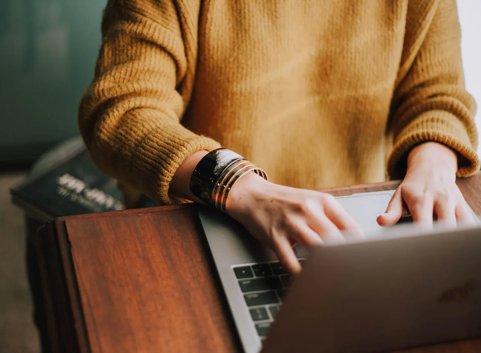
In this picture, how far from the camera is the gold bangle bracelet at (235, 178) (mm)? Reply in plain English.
Relative to the camera, the gold bangle bracelet at (235, 178) sits at a depth of 820mm.

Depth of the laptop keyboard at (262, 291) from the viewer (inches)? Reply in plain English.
In camera coordinates, the laptop keyboard at (262, 291) has a depth of 28.1in.

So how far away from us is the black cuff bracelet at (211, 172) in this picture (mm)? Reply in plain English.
The estimated depth of the black cuff bracelet at (211, 172) from the camera is 825mm.

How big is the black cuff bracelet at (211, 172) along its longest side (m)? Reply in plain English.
At its longest, the black cuff bracelet at (211, 172) measures roughly 0.070m.

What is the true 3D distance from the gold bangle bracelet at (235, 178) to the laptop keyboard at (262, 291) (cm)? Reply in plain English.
A string stretched from the gold bangle bracelet at (235, 178) to the laptop keyboard at (262, 291) would measure 16.3cm.

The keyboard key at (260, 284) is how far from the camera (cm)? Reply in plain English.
Looking through the camera, the keyboard key at (260, 284) is about 72.2cm away.

